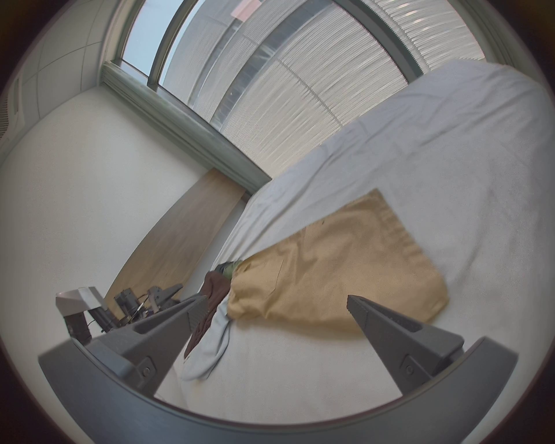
What distance separates the spot at [264, 241] from the camera?
(A) 191.3 centimeters (B) 104.8 centimeters (C) 31.5 centimeters (D) 57.5 centimeters
D
In terms of depth, which comes first from the camera: the spot at [322, 312] or the spot at [336, 252]?
(A) the spot at [322, 312] (B) the spot at [336, 252]
A
Depth comparison between the spot at [344, 108] and the spot at [355, 190]: which is farther?
(A) the spot at [355, 190] (B) the spot at [344, 108]
B
Tell me how far into the scene the spot at [242, 119] sits, measured from the camera.
(A) 190.2 centimeters (B) 58.0 centimeters (C) 344.4 centimeters (D) 105.0 centimeters
D
